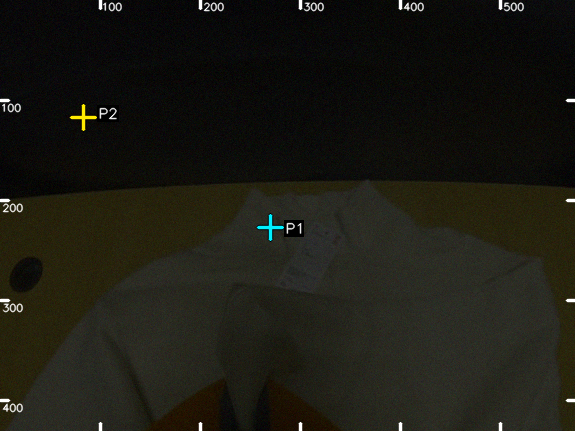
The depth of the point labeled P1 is 36cm.
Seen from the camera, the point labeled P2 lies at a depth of 32cm.
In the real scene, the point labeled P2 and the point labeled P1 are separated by 26cm, point to point.
